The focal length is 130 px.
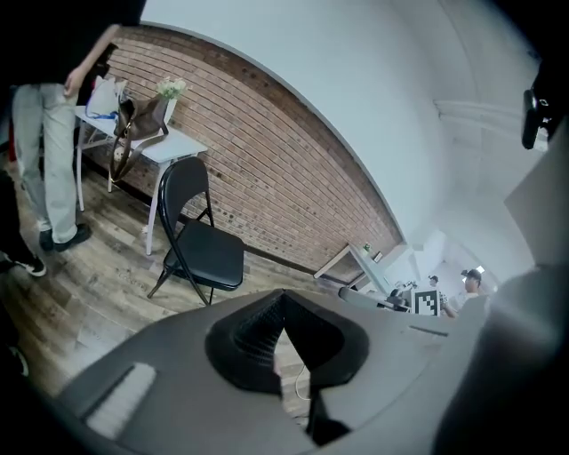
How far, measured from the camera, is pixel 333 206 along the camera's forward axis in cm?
135.8

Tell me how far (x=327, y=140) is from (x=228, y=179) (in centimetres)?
88.2

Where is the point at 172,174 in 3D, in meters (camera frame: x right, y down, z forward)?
(-0.352, -0.157, 0.329)

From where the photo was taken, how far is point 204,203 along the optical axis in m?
1.066

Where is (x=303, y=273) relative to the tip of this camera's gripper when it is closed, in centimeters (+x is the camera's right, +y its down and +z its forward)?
(24.8, 64.9, 174.6)

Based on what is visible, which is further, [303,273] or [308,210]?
[303,273]

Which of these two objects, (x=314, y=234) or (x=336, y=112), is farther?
(x=314, y=234)

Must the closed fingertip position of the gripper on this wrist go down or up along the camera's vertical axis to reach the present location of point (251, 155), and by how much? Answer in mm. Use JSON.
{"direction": "up", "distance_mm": 590}

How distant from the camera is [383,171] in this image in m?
1.079

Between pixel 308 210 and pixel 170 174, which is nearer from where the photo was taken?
pixel 170 174

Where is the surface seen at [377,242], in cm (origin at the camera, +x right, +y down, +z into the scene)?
(149.0, 28.4, 192.1)

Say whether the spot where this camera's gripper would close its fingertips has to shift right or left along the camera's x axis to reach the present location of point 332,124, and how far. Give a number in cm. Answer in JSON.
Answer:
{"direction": "right", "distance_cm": 32.8}

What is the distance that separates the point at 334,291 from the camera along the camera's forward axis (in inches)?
78.71

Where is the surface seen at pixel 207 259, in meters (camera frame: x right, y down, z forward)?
(-0.393, 0.173, 0.605)

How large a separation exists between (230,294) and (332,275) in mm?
1741

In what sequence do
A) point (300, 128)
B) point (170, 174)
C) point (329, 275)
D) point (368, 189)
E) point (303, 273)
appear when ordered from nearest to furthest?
point (170, 174) → point (300, 128) → point (368, 189) → point (303, 273) → point (329, 275)

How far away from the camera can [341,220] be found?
149.2cm

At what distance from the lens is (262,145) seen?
917mm

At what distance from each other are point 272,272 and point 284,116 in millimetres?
1482

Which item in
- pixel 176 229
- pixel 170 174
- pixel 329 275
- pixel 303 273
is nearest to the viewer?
pixel 170 174

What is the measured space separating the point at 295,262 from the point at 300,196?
36.31 inches

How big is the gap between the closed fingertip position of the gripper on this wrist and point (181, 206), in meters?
0.533

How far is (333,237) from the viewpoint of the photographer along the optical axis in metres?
1.622

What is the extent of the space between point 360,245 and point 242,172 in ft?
6.093

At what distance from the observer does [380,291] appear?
3.870 feet

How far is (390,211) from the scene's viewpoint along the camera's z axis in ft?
4.793

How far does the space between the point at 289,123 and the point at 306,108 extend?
0.588 ft
